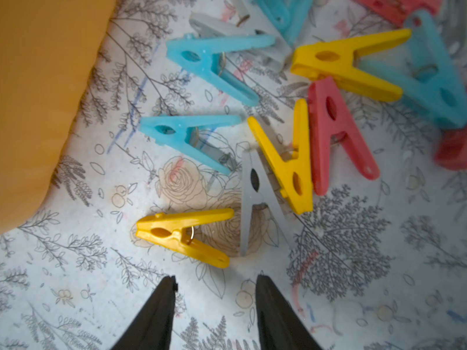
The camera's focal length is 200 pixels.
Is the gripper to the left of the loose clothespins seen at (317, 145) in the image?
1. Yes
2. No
1
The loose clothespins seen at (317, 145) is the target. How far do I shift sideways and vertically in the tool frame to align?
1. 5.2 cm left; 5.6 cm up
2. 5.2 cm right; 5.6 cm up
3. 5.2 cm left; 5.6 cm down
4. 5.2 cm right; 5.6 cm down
2
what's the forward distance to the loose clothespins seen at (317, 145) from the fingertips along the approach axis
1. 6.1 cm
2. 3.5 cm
2
